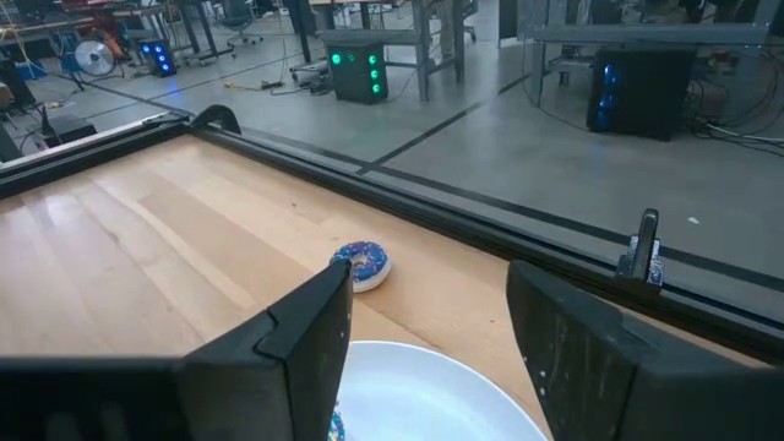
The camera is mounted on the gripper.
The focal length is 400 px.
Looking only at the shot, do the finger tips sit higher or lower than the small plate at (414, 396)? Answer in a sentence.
In the shot, the finger tips appear higher than the small plate at (414, 396).

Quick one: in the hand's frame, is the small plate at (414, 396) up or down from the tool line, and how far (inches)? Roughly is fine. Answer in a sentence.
For the arm to point straight at the small plate at (414, 396), its up/down shift in the gripper's frame is 4 in down.

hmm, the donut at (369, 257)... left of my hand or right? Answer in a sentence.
Aligning the TCP with the donut at (369, 257) requires a shift to the left.

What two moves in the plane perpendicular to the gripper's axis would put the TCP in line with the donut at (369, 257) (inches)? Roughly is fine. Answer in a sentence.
To center the donut at (369, 257) on the tool axis, the gripper moves 1 in left and 3 in down.

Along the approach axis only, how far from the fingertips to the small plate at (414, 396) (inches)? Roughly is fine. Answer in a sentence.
Depth-wise, along the approach, the small plate at (414, 396) lies in front of the fingers by 3 in.

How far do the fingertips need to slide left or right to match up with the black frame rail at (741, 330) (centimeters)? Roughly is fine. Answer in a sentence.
For the fingers to line up with the black frame rail at (741, 330), the hand should shift 19 cm right.

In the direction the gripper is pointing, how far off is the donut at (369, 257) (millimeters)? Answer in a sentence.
The approach-axis offset between the TCP and the donut at (369, 257) is 186 mm.

